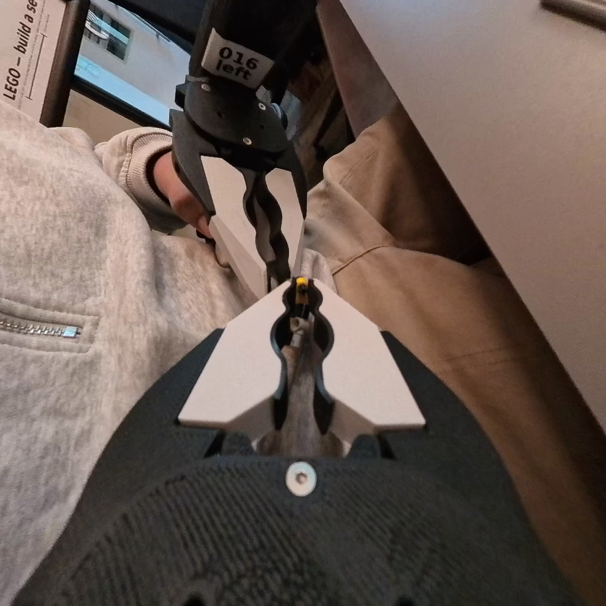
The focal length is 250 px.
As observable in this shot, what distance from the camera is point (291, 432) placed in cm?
14.8

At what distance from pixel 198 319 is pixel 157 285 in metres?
0.04

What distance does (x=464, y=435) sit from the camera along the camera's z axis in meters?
0.06

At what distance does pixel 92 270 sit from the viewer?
163 mm

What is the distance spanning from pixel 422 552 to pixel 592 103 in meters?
0.14

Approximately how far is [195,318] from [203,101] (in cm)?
14.0

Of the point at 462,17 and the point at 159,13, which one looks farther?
the point at 159,13

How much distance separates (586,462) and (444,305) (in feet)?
0.28

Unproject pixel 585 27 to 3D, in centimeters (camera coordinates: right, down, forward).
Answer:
(10.1, -9.8, 9.1)

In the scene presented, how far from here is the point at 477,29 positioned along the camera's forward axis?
12.3cm

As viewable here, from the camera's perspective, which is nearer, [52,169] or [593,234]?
[593,234]

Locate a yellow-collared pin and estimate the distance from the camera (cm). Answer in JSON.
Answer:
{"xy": [301, 290], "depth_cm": 14.1}

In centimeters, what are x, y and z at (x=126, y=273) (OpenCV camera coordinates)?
(-11.1, -1.8, 15.9)

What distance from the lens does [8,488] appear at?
0.305 ft

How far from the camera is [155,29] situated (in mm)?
3517

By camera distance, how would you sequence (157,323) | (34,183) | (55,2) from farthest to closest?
(55,2), (34,183), (157,323)

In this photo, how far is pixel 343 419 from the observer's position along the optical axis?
6.9 cm

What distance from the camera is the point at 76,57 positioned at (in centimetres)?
41.4
